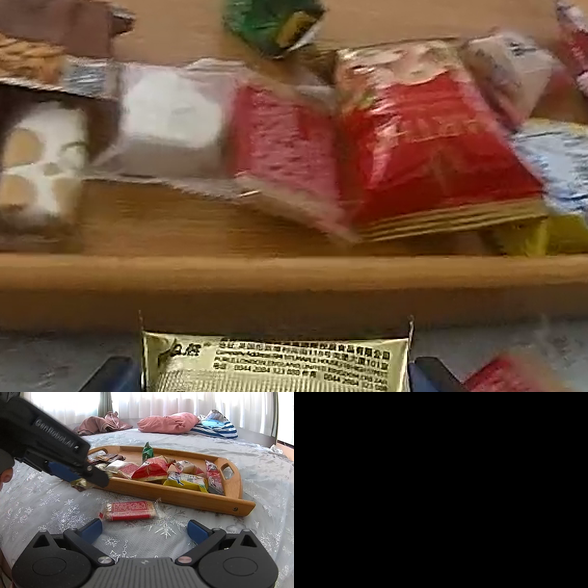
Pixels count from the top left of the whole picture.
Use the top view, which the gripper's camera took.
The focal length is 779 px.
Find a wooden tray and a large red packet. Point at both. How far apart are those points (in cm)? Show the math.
Wooden tray: at (271, 276), depth ≈ 19.8 cm
Large red packet: at (423, 141), depth ≈ 22.9 cm
Gap across the image ≈ 5.8 cm
Depth gap = 22.9 − 19.8 = 3.1 cm
Total distance = √(gap across the image² + depth gap²) = √(5.8² + 3.1²) = 6.6 cm
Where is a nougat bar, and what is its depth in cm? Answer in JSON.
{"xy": [37, 178], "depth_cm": 20.9}
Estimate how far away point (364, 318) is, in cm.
21.2
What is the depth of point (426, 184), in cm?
22.9
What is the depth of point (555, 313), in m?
0.231
